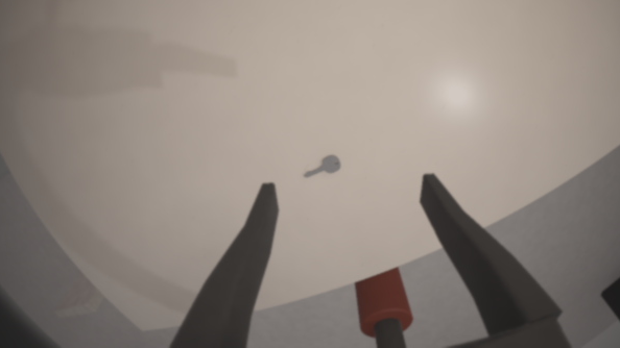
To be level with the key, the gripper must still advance 18 cm.
